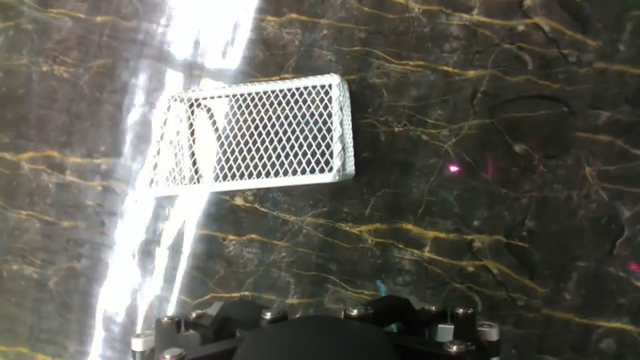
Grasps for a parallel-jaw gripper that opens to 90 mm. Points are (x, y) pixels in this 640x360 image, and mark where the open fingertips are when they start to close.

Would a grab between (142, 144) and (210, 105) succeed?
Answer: Yes

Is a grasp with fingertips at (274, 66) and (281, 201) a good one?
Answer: Yes

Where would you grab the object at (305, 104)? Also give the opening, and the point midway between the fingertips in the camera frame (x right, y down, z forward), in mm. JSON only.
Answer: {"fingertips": [[260, 66], [270, 202]], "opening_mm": 89, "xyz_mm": [-38, -27, 296]}

